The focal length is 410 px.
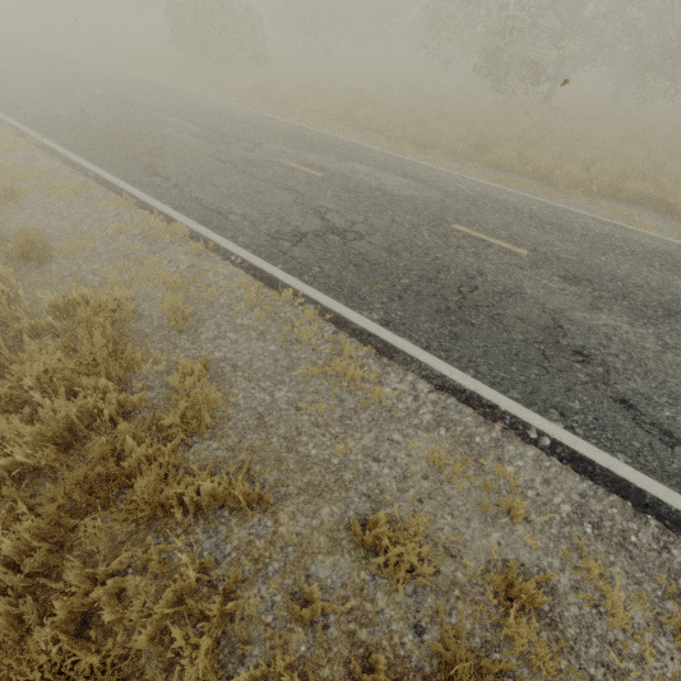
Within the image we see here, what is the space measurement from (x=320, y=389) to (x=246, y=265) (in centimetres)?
279

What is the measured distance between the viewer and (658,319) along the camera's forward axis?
5.90 meters

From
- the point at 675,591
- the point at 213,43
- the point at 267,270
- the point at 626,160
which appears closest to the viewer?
the point at 675,591

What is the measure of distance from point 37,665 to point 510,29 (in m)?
22.6

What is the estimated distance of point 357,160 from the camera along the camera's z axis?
10959 millimetres

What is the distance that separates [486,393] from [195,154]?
9121mm

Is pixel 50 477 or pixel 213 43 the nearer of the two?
pixel 50 477

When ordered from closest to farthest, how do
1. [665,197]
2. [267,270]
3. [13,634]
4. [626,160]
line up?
[13,634] → [267,270] → [665,197] → [626,160]

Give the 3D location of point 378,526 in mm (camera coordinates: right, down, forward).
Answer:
(303, 1495, 3284)

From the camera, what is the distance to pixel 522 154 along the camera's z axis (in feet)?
40.8

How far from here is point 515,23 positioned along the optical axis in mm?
17567

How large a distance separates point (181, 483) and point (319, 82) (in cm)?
2203

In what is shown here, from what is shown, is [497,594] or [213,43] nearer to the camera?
[497,594]

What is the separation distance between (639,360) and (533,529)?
9.79 feet

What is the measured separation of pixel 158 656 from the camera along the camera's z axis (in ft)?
8.97

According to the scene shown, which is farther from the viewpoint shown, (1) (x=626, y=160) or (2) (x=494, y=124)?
(2) (x=494, y=124)

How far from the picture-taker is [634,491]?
3.81 meters

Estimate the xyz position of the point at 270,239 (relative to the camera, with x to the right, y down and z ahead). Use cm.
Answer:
(-119, -174, 702)

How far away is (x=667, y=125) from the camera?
19.1 metres

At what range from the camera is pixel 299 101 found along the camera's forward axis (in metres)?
16.5

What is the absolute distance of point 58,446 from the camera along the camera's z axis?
3637mm
